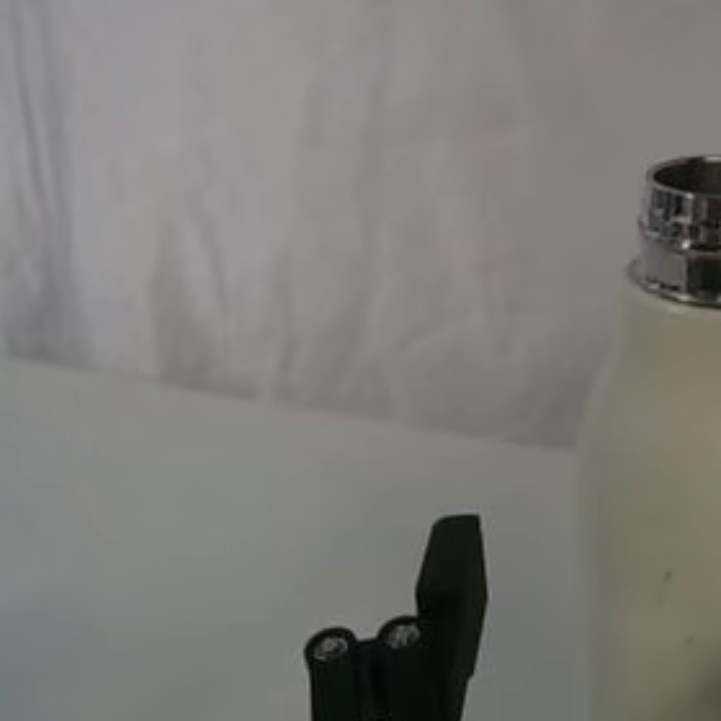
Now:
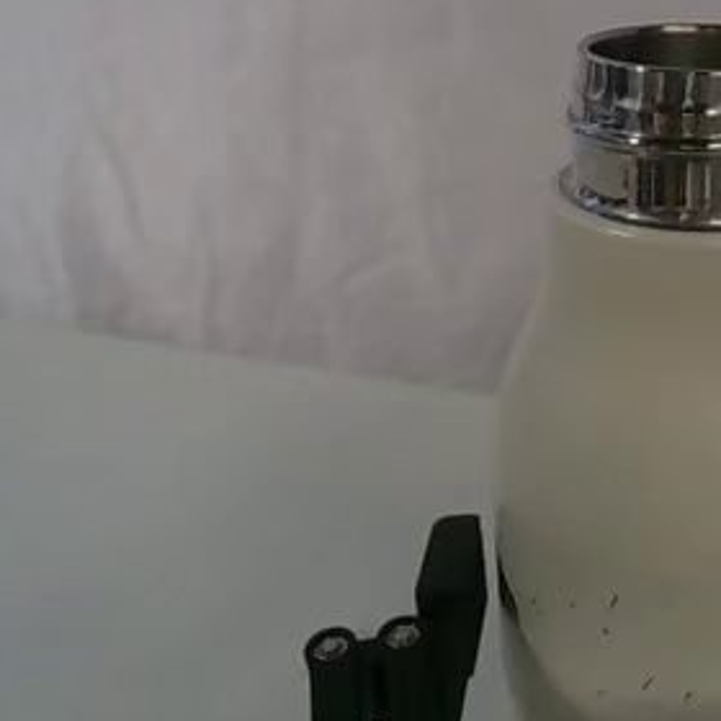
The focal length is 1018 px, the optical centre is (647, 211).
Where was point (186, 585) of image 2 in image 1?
[283, 611]
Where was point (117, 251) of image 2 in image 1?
[202, 314]
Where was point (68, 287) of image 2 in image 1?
[155, 346]
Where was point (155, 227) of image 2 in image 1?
[238, 293]
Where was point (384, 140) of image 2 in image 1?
[449, 218]
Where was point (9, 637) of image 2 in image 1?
[136, 651]
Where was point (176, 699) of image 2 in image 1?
[282, 705]
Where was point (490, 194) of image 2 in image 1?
[543, 267]
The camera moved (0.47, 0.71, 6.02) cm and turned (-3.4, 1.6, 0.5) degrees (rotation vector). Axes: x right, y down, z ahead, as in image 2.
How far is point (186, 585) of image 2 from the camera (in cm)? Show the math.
Match in image 1: (283, 611)
Lens distortion: small
Without the rotation = (283, 611) rotated by (3.4, -1.6, -0.5) degrees = (262, 550)
Shift in x = 262 - 186 = 76 px
Pixels from centre = 262 - 647 = -385 px
Depth = (focal length · move right - pixels from centre · move ahead) / shift = (1018 · 0.47 - (-385) · 6.02) / 76 = (478.46 - (-2317.7)) / 76 = 2796.16 / 76 = 36.8 cm
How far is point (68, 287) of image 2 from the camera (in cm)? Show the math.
Match in image 1: (155, 346)
Lens distortion: small
Without the rotation = (155, 346) rotated by (3.4, -1.6, -0.5) degrees = (124, 291)
Shift in x = 124 - 68 = 56 px
Pixels from centre = 124 - 647 = -523 px
Depth = (focal length · move right - pixels from centre · move ahead) / shift = (1018 · 0.47 - (-523) · 6.02) / 56 = (478.46 - (-3148.46)) / 56 = 3626.92 / 56 = 64.8 cm
